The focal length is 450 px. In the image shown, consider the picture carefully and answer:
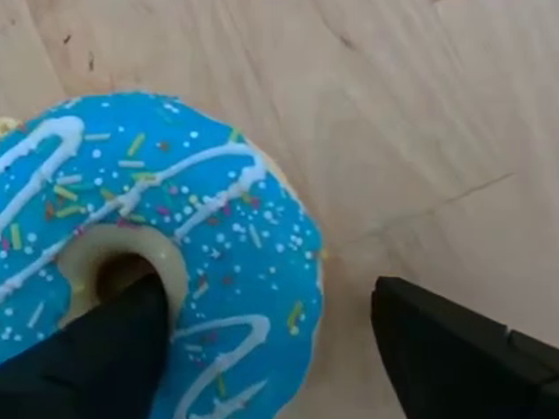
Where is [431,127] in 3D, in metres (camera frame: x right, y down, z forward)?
(0.037, -0.020, 0.118)

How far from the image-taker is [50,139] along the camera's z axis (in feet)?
0.255

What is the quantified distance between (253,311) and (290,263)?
1.1 cm

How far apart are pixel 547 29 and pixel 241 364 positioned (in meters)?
0.109

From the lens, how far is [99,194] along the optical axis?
0.078m

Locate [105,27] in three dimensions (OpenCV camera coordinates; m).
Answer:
(-0.044, -0.047, 0.111)

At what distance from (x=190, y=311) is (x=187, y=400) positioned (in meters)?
0.018

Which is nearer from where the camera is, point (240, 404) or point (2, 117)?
point (240, 404)

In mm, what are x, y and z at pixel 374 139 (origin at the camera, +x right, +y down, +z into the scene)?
(23, -17, 116)

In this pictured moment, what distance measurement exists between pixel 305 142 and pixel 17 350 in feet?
0.259

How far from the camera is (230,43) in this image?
0.113 metres

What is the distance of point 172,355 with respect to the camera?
0.083 meters

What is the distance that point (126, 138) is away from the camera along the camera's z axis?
0.259 feet

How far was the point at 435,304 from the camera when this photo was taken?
0.091 metres

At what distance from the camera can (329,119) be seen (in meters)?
0.115

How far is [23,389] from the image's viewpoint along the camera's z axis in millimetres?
52

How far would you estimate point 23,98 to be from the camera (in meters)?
0.108

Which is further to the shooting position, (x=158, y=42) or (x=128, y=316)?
(x=158, y=42)

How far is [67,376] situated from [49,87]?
81 mm

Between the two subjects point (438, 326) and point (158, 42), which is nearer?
point (438, 326)

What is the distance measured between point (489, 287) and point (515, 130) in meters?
0.040
